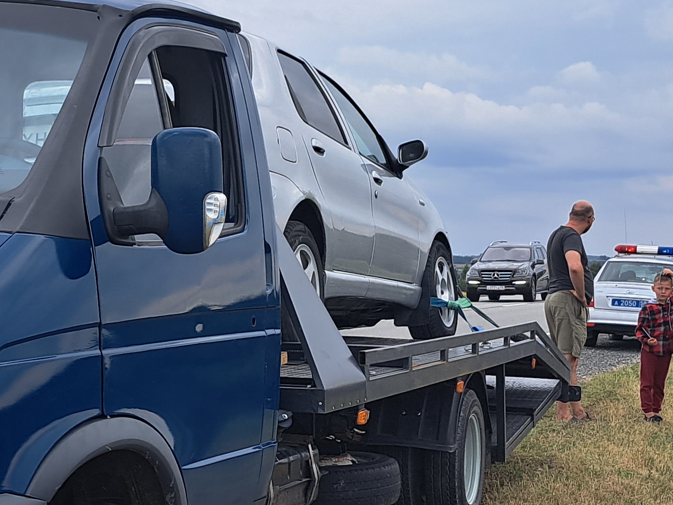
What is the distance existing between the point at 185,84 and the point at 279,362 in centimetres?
105

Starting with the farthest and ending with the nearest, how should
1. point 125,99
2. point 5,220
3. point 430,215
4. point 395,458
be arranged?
point 430,215 > point 395,458 > point 125,99 > point 5,220

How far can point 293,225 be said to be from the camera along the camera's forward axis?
6308 mm

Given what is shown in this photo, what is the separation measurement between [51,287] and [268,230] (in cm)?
157

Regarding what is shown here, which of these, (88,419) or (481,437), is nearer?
(88,419)

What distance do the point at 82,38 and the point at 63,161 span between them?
57 centimetres

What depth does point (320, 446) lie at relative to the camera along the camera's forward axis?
20.6ft

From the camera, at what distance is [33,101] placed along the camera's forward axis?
381 centimetres

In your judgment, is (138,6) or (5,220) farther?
(138,6)

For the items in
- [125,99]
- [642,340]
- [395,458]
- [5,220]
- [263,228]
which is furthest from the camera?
[642,340]

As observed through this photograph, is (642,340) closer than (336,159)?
No

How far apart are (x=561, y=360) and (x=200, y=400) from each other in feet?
20.3

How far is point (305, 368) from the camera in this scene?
17.0 feet

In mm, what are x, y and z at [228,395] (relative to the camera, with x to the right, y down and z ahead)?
(-359, 471, 4385)

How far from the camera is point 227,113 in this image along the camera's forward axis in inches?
189

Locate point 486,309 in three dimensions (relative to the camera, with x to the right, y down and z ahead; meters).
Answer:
(3.46, 1.33, 31.54)

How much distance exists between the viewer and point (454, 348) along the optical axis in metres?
7.29

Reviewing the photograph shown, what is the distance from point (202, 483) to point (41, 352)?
41.2 inches

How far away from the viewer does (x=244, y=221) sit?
4.67m

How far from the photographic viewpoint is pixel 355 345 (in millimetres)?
6157

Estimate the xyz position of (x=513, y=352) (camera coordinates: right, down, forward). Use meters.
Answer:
(1.11, 0.64, 8.58)

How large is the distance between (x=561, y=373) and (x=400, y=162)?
2.42 meters

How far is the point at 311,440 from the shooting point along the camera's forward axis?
232 inches
